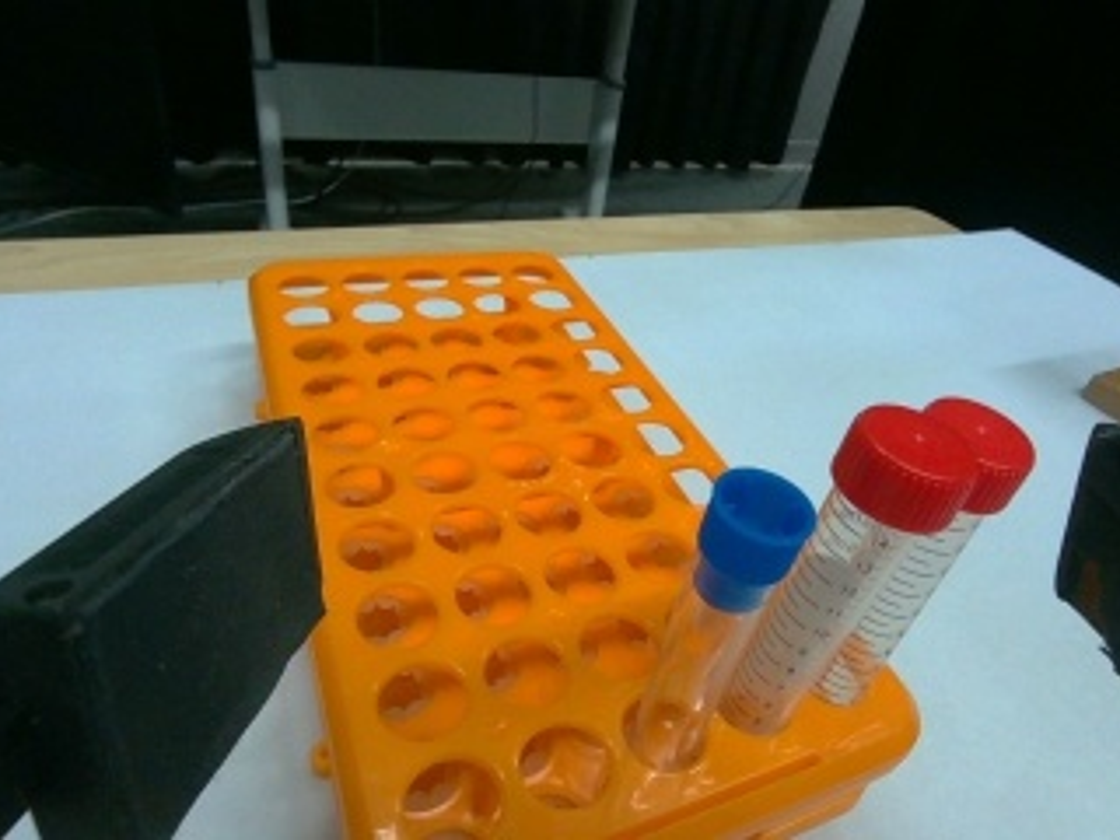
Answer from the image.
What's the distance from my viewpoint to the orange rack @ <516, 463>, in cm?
The camera is separated from the orange rack @ <516, 463> by 22.4 centimetres.
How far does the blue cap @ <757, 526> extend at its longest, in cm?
The longest side of the blue cap @ <757, 526> is approximately 2.3 centimetres.
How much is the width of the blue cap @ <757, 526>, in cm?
The breadth of the blue cap @ <757, 526> is about 1.4 centimetres.
